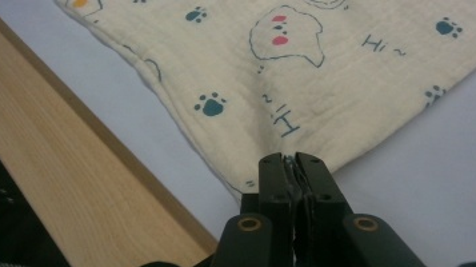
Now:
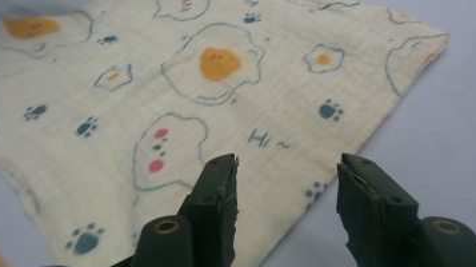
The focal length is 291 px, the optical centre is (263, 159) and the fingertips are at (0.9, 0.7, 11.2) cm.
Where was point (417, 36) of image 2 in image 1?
out of view
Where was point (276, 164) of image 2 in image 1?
[393, 67]
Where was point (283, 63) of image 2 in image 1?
out of view
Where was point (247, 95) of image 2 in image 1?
[361, 2]
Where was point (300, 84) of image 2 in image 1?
[415, 0]
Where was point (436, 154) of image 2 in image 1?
out of view
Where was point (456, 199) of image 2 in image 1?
out of view
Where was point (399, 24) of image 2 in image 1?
out of view
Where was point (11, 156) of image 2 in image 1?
[126, 30]
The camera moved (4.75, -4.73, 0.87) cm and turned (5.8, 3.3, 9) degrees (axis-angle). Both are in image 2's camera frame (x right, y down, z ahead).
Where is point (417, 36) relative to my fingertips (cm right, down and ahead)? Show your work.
Same point in image 1: out of view, so can't triangulate
Estimated depth ≈ 21.7 cm
Right of the camera ≈ 11.6 cm
Down from the camera ≈ -9.3 cm
Offset = (right, down, depth) - fingertips = (11.6, -9.3, 21.7) - (0.9, 0.7, 11.2) = (10.7, -10.0, 10.5) cm
Between the fingers? no
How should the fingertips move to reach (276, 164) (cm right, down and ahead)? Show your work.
Same point in image 1: (393, 67)
Lens distortion: small
With the camera's turn undone = (393, 67) rotated by (-5.8, -3.3, -9) degrees = (357, 83)
Parallax in x = 357 - 276 = 81 px
Pixels from centre = 357 - 263 = 94 px
Depth = (focal length * move right - pixels from centre * move ahead) / parallax = (291 * 4.75 - 94 * 0.87) / 81 = (1382.25 - 81.78) / 81 = 1300.47 / 81 = 16.1 cm
Right of the camera = (x - centre x) * depth / focal length = (276 - 263) * 16.1 / 291 = 0.7 cm
Down from the camera = (y - centre y) * depth / focal length = (164 - 159) * 16.1 / 291 = 0.3 cm
Offset = (right, down, depth) - fingertips = (0.7, 0.3, 16.1) - (0.9, 0.7, 11.2) = (-0.2, -0.4, 4.9) cm
Between the fingers? no
